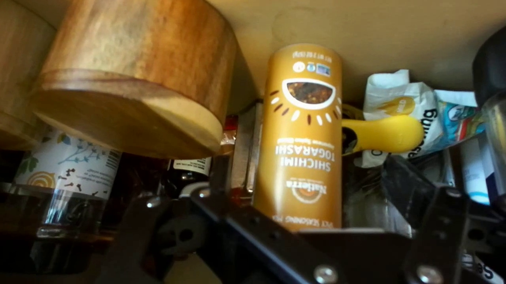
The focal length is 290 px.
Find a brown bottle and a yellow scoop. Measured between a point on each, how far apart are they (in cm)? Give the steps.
Brown bottle: at (301, 137), depth ≈ 15.1 cm
Yellow scoop: at (383, 133), depth ≈ 21.0 cm
Gap in the image plane ≈ 6.9 cm
Depth gap = 21.0 − 15.1 = 5.9 cm
Total distance = √(gap in the image plane² + depth gap²) = √(6.9² + 5.9²) = 9.1 cm
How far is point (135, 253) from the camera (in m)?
0.083
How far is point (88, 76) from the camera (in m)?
0.116
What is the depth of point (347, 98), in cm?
22.6
